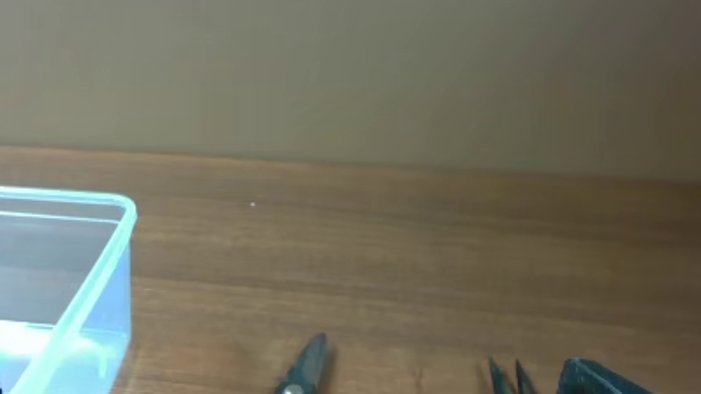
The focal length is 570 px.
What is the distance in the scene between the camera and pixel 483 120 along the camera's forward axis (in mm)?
609

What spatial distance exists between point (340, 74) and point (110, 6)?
241 mm

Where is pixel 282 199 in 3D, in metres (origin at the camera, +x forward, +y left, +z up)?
(0.544, 0.066, -0.002)

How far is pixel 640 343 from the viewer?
406 millimetres

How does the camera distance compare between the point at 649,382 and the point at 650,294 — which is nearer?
the point at 649,382

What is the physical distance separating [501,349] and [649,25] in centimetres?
37.0

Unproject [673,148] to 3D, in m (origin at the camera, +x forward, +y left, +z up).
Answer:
(0.632, -0.331, 0.051)

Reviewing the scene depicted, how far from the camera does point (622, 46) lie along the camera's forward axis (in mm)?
579

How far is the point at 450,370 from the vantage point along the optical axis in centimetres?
36.5

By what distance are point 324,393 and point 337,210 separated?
223mm

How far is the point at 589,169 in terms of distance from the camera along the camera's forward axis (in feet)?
2.102

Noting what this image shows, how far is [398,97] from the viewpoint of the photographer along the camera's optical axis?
0.592 meters

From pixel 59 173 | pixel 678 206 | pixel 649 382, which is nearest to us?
pixel 649 382

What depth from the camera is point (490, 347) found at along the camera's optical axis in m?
0.388

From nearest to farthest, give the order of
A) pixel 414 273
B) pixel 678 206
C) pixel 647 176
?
pixel 414 273 → pixel 678 206 → pixel 647 176

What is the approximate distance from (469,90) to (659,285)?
24.4cm

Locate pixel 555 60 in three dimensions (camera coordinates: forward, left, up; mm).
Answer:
(583, -199, 135)

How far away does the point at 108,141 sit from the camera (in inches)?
23.78

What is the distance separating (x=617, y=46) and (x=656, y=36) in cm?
3.5

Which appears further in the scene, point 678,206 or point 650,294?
point 678,206

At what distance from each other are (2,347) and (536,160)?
0.525m

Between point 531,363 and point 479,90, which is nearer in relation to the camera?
point 531,363

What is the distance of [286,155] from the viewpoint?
0.618 m
